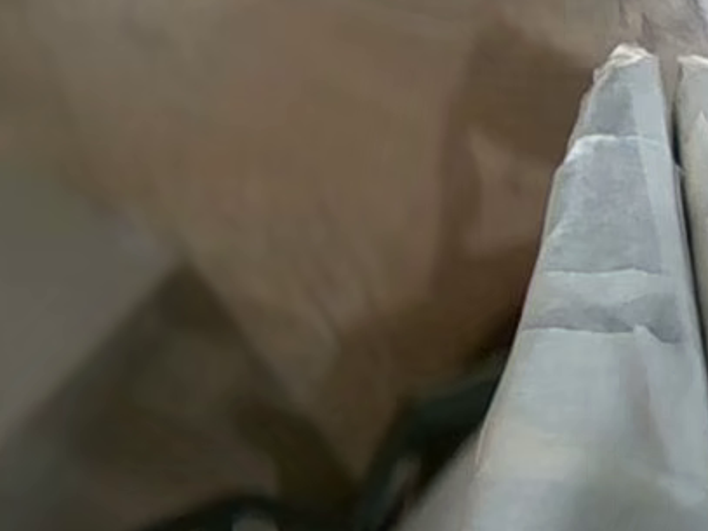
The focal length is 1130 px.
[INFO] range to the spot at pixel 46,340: 85.1 centimeters
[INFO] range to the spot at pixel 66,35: 102.1 centimeters
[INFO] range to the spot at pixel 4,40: 102.8 centimeters
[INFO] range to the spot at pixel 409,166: 101.5 centimeters
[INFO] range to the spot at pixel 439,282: 103.2 centimeters
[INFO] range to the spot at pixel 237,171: 102.5 centimeters
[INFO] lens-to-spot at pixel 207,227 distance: 104.1 centimeters
